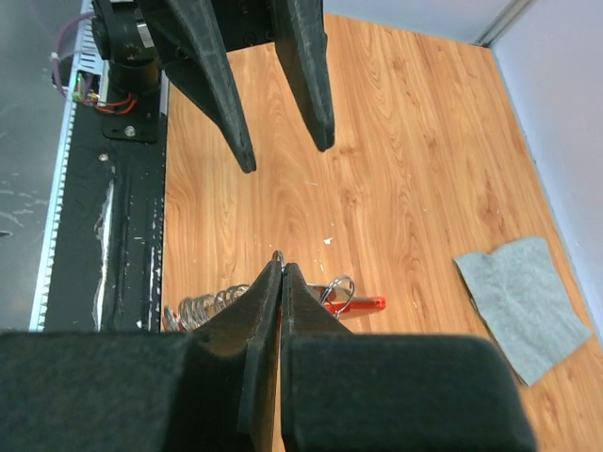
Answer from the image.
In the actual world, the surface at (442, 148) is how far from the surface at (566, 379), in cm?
43.0 cm

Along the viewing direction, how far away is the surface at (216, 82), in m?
0.118 m

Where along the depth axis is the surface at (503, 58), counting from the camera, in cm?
85.1 cm

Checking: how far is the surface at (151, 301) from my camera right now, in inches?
17.0 in

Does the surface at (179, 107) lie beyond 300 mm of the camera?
Yes

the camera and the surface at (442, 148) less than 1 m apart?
Yes

